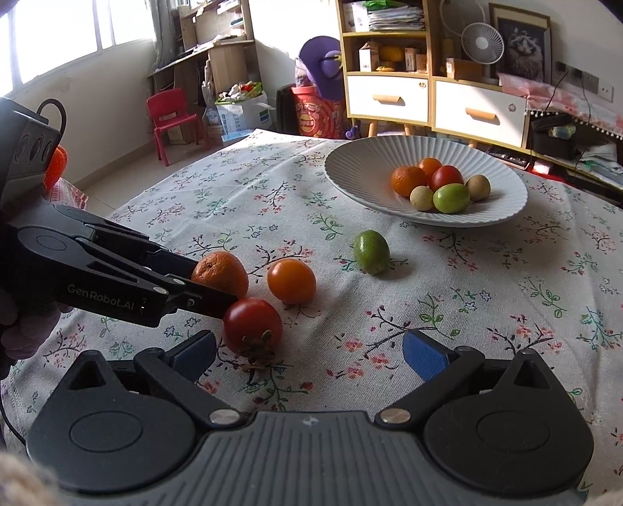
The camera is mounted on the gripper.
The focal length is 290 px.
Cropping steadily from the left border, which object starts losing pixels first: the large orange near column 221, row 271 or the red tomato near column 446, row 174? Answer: The large orange.
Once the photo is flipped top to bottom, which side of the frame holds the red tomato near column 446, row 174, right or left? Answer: Right.
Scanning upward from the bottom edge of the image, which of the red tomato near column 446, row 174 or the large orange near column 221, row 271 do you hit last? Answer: The red tomato.
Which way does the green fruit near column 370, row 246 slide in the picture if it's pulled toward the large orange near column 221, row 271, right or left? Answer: Left.
